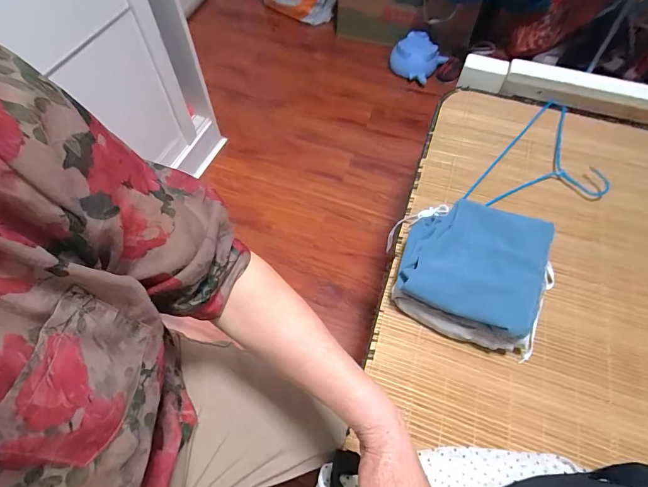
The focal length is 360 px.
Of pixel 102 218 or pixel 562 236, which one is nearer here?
pixel 102 218

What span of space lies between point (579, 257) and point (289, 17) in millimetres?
1805

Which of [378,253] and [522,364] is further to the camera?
[378,253]

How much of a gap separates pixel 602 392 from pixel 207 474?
577mm

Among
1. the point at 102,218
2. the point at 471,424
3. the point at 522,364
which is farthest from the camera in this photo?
the point at 522,364

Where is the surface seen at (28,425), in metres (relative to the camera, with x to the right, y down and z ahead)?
(-0.149, 0.092, 0.183)

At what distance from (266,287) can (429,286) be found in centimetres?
28.1

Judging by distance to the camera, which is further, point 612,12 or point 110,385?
point 612,12

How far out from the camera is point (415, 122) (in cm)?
145.5

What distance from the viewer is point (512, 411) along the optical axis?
20.93 inches

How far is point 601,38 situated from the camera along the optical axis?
1360 mm

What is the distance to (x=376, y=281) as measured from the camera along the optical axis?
3.525 feet

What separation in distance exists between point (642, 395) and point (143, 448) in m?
0.685

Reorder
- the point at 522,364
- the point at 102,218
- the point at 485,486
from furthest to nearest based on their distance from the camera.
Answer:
the point at 522,364, the point at 485,486, the point at 102,218

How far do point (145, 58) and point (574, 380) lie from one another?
49.38 inches

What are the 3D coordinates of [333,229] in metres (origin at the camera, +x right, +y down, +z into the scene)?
(0.030, -0.046, 1.169)

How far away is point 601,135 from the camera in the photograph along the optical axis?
800 mm

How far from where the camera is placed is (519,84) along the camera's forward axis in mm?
838

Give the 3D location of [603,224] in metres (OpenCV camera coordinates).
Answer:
(0.535, -0.036, 0.693)

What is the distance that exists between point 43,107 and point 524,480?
60.9 centimetres

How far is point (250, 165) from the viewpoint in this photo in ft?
4.420

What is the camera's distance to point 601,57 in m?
1.422

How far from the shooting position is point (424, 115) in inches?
59.37
